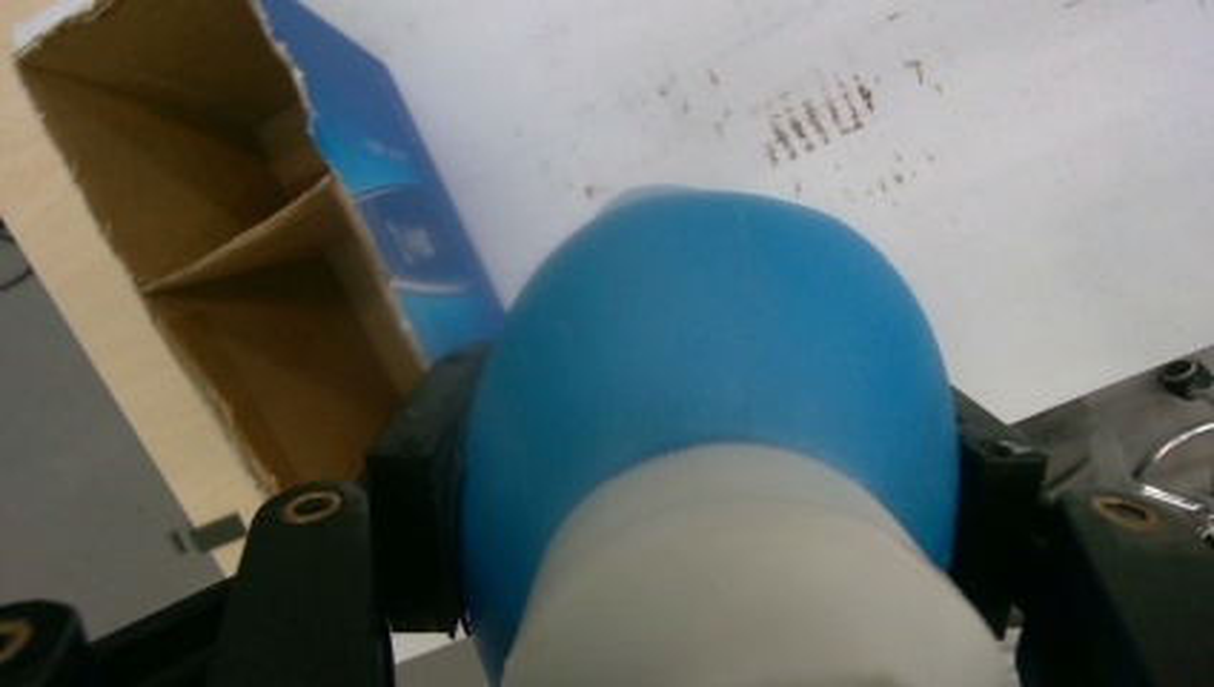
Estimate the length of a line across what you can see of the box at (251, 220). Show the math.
True span ~ 16.6 cm
Edges: (131, 278), (418, 142)
Span in pixels = sqrt((418 - 131)**2 + (278 - 142)**2) = 318 px
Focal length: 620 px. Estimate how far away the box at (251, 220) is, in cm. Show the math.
Depth = focal length * true span / span in pixels = 620 * 16.6 / 318 = 32.4 cm
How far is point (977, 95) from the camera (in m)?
0.381
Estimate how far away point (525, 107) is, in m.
0.393
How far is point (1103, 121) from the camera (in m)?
0.381
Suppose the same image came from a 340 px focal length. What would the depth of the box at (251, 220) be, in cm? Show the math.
Depth = focal length * true span / span in pixels = 340 * 16.6 / 318 = 17.7 cm
